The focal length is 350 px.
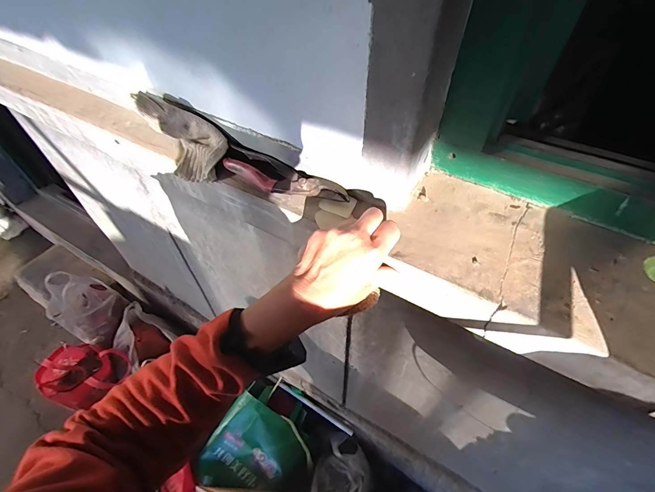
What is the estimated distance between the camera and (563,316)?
0.33 metres

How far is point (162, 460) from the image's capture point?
341 mm

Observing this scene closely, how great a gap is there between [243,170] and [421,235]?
0.761 ft

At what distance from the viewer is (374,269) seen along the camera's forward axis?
1.147 ft

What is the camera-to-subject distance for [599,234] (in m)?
0.38

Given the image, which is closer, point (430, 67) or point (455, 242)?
point (430, 67)

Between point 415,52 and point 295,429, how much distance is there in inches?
47.12

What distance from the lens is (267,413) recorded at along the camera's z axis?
1.18 metres

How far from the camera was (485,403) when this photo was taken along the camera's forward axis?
603 millimetres

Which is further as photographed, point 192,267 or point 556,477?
point 192,267

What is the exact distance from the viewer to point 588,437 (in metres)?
0.50

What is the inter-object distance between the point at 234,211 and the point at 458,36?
345 millimetres

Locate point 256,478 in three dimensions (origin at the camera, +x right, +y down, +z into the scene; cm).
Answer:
(-23.3, 76.5, 115.0)

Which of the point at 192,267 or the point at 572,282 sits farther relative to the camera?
the point at 192,267

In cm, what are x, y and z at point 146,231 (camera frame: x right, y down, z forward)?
(-54.9, -4.5, 106.3)

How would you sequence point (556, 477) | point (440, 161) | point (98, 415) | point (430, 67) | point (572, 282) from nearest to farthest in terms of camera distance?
1. point (430, 67)
2. point (98, 415)
3. point (572, 282)
4. point (440, 161)
5. point (556, 477)

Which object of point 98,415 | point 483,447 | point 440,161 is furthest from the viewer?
point 483,447

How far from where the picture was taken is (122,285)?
5.609 feet

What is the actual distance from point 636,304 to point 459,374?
0.976 feet

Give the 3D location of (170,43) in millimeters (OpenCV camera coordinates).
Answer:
(-183, -236, 408)

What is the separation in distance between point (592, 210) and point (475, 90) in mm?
182

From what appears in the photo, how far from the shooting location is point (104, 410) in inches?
12.56

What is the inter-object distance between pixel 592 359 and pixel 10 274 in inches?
104.60
